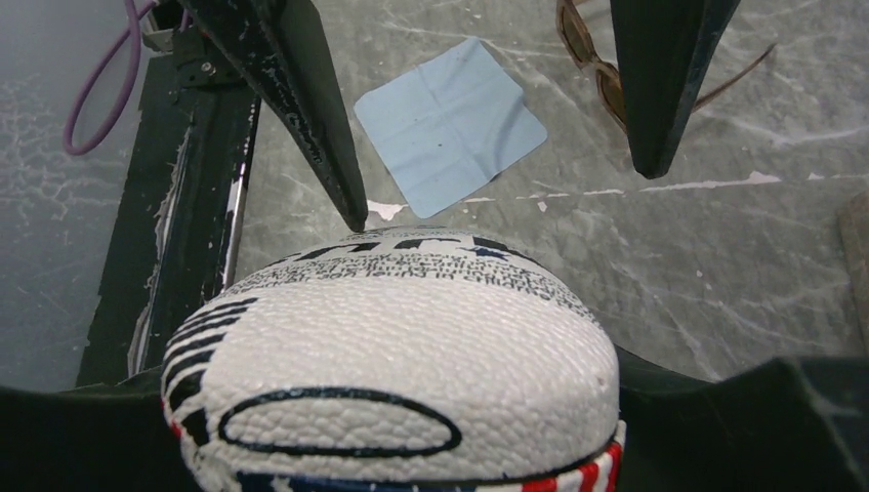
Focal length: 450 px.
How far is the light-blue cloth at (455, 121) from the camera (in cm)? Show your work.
Real span ≈ 13.5 cm
Endpoints: (385, 163), (517, 85)
Span in pixels = sqrt((517 - 385)^2 + (163 - 85)^2) = 153 px
Distance = focal length * real span / span in pixels = 450 * 13.5 / 153 = 39.7 cm
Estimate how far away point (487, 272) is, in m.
0.070
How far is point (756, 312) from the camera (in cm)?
30.4
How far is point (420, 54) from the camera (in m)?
0.417
